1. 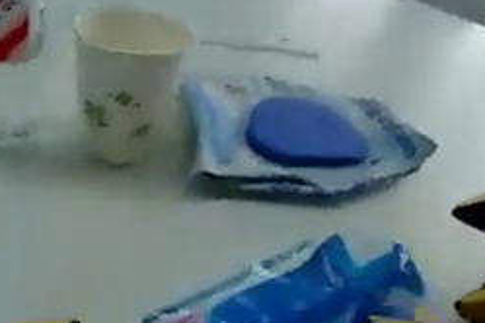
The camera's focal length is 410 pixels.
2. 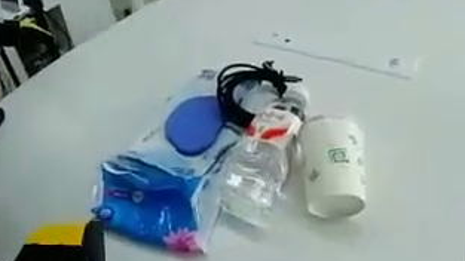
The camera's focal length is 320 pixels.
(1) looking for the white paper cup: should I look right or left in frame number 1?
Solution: left
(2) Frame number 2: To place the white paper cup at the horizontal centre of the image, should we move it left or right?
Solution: left
